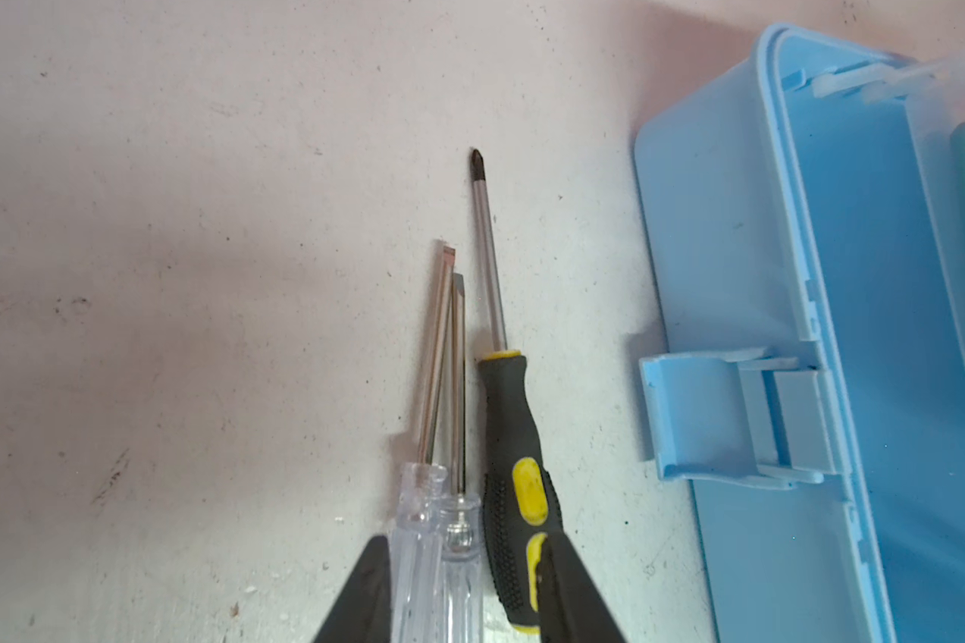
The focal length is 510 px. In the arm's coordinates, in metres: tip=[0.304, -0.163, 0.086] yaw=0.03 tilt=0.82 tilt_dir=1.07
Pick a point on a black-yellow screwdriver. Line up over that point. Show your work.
Black-yellow screwdriver: at (508, 462)
Spot straight below the gripper: (340, 501)
Offset right in the image ≈ 0.051 m
Offset up in the image ≈ 0.009 m
Image right, in the arm's axes = (cos(yaw), sin(yaw)) = (cos(0.03), sin(0.03)) = (1.000, 0.030)
Image up, in the arm's axes = (-sin(yaw), cos(yaw)) = (-0.030, 1.000)
Move = offset right × image right + offset up × image up = 0.051 × (1.000, 0.030) + 0.009 × (-0.030, 1.000) = (0.051, 0.011) m
Target = tip + move = (0.304, -0.163) + (0.051, 0.011) = (0.355, -0.152) m
Distance to move = √(0.051² + 0.011²) = 0.052 m
Lined up already (within 0.02 m)? 0.052 ≥ 0.02, so no
